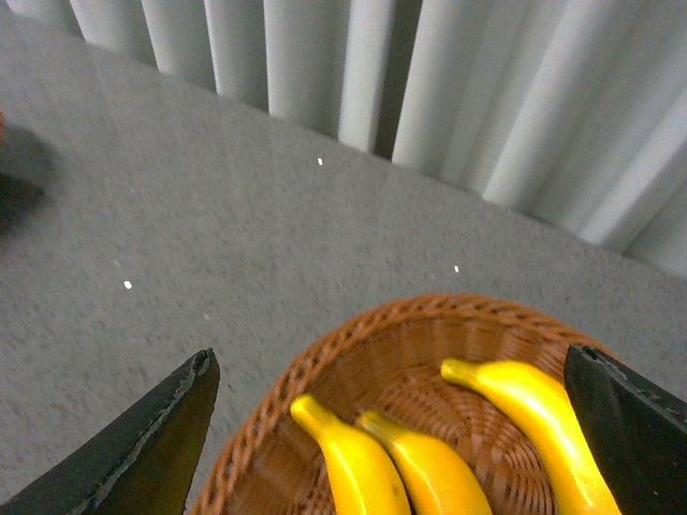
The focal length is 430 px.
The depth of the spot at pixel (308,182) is 0.464 m.
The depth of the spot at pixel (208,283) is 0.363 m.
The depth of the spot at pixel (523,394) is 0.275 m.
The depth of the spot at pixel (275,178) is 0.464 m.
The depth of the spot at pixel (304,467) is 0.259 m.
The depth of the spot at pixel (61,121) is 0.499 m.
